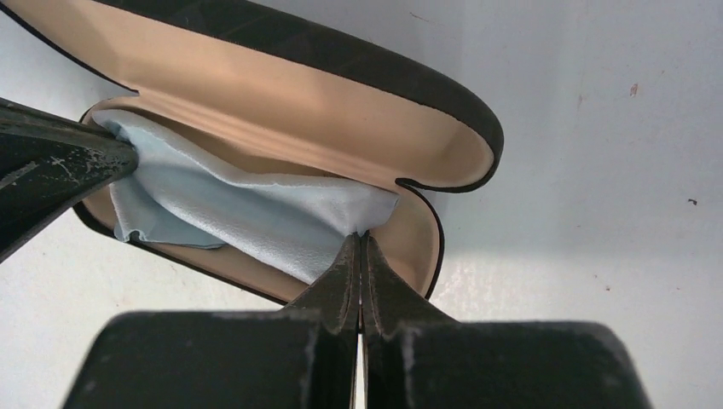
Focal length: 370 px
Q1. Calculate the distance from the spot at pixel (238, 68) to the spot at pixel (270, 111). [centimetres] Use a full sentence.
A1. The distance of the spot at pixel (238, 68) from the spot at pixel (270, 111) is about 1.8 cm.

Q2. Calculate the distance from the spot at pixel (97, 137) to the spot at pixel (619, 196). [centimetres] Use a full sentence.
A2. The distance of the spot at pixel (97, 137) from the spot at pixel (619, 196) is about 19.9 cm.

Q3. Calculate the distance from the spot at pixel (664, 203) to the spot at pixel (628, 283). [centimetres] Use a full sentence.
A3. The distance of the spot at pixel (664, 203) from the spot at pixel (628, 283) is about 3.4 cm.

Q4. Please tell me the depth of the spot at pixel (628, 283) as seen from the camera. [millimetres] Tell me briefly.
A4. The depth of the spot at pixel (628, 283) is 144 mm.

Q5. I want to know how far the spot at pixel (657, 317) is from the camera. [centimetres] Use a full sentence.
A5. In this image, the depth of the spot at pixel (657, 317) is roughly 14.6 cm.

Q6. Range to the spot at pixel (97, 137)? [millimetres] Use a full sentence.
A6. Seen from the camera, the spot at pixel (97, 137) lies at a depth of 140 mm.

